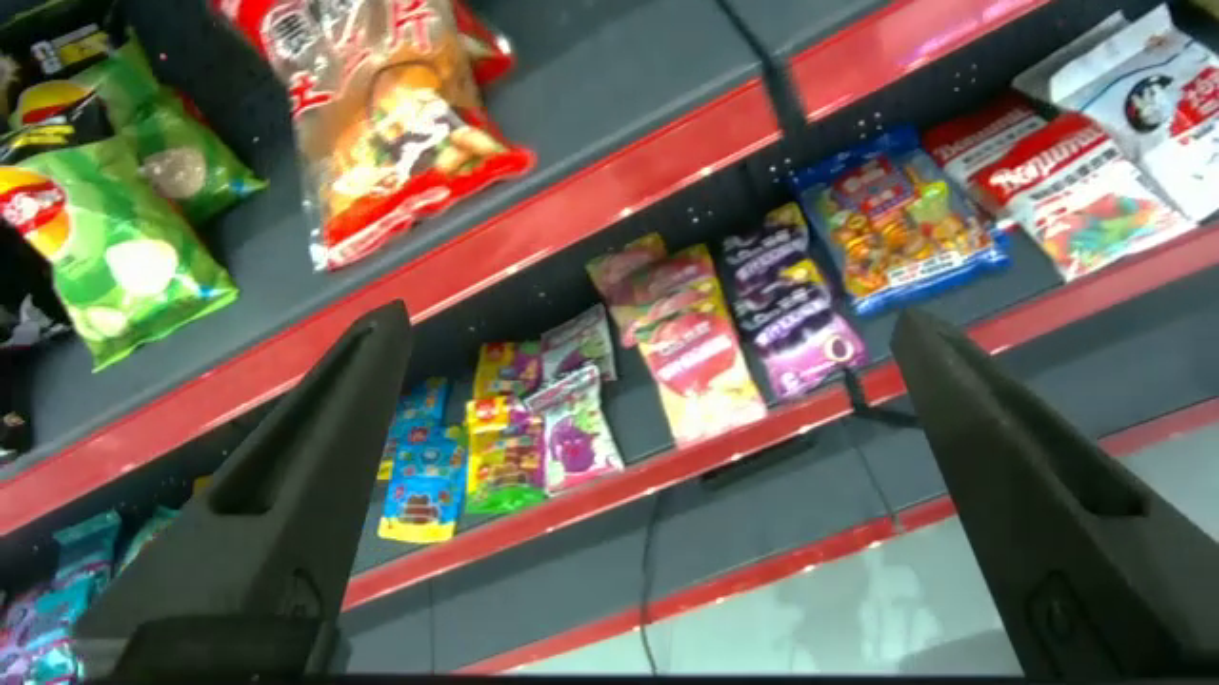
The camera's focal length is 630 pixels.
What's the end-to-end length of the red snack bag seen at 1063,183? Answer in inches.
6.4 inches
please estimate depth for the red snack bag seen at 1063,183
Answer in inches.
26.0 inches
